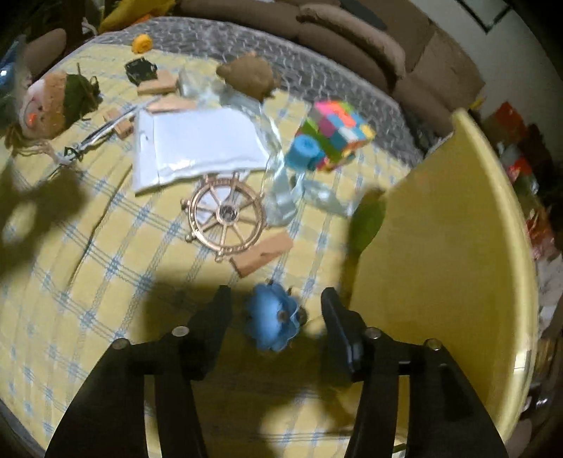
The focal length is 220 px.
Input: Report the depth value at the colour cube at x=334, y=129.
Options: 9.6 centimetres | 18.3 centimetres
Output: 18.3 centimetres
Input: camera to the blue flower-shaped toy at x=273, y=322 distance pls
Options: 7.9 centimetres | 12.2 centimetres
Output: 12.2 centimetres
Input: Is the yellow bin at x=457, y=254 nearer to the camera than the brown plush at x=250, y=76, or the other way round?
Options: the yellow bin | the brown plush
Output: the yellow bin
